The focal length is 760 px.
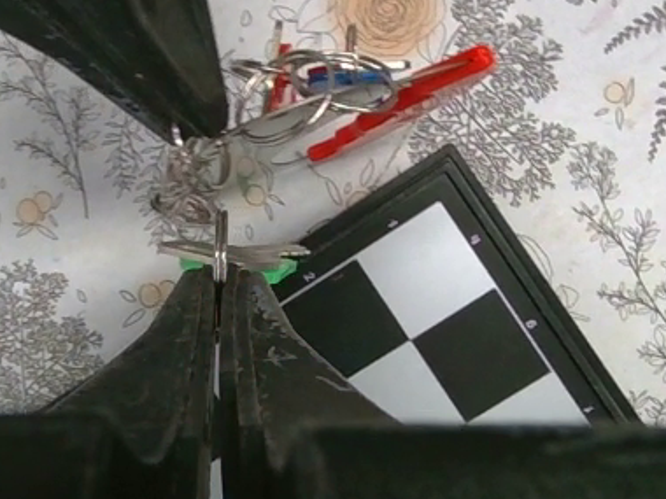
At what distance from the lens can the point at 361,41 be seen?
0.952ft

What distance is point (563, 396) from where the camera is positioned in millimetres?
280

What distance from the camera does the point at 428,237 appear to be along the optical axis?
0.906ft

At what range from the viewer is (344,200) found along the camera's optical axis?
0.296 metres

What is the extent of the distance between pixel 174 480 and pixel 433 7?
0.271m

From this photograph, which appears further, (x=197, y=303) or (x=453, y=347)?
(x=453, y=347)

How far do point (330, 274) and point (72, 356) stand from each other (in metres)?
0.114

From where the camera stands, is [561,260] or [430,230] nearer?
[430,230]

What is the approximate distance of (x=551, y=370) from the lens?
0.280 m

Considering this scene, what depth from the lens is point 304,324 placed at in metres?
0.279

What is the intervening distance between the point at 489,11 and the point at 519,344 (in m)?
0.124

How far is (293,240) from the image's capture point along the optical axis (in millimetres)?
297

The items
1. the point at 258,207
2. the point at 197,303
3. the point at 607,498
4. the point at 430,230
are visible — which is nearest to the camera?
the point at 607,498

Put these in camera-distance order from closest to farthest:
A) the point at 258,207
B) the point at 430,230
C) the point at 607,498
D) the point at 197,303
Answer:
the point at 607,498 < the point at 197,303 < the point at 430,230 < the point at 258,207

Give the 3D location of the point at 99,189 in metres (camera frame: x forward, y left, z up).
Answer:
(0.296, 0.095, 0.024)

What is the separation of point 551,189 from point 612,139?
2.9cm

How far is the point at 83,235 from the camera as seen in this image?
11.74 inches

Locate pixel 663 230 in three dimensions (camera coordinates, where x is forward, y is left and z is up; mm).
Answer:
(295, -121, 8)

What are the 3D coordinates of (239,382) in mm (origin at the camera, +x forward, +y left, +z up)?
(88, 11, -15)

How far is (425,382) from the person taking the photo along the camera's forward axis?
0.280 m

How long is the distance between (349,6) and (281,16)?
0.088ft

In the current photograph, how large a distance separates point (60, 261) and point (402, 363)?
14.1cm

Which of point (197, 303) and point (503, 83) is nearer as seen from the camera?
point (197, 303)
